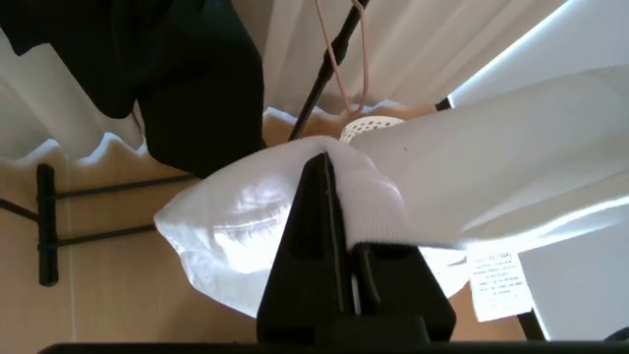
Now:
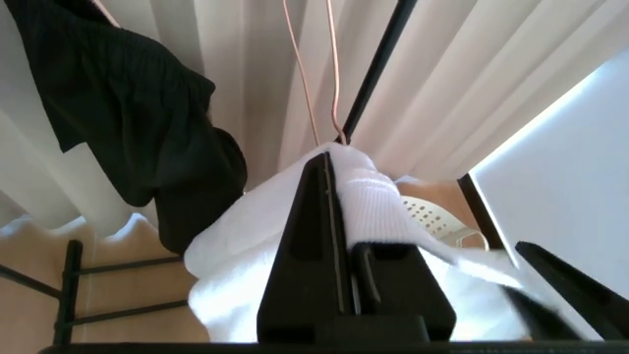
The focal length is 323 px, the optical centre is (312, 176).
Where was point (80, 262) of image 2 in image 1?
[53, 186]
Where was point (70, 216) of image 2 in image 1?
[35, 142]
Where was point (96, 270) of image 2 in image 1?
[73, 195]
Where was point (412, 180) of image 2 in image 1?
[392, 104]
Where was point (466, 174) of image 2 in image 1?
[444, 99]
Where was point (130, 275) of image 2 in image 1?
[110, 199]
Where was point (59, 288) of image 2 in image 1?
[35, 211]
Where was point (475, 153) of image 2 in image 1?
[455, 78]
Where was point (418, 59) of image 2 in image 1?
out of view
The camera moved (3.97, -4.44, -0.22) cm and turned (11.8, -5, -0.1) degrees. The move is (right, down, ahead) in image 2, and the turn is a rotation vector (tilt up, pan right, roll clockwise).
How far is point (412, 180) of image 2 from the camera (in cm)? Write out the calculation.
In image 1: (392, 104)
Lens distortion: small
Without the rotation = (392, 104) rotated by (-11.8, 5, 0.1) degrees = (420, 171)
Parallax in y = 171 - 180 = -9 px, too small to triangulate
Estimated depth ≈ 161.1 cm
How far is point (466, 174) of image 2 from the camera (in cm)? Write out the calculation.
In image 1: (444, 99)
Lens distortion: small
Without the rotation = (444, 99) rotated by (-11.8, 5, 0.1) degrees = (474, 166)
Parallax in x = 474 - 466 = 8 px, too small to triangulate
Estimated depth ≈ 161.0 cm
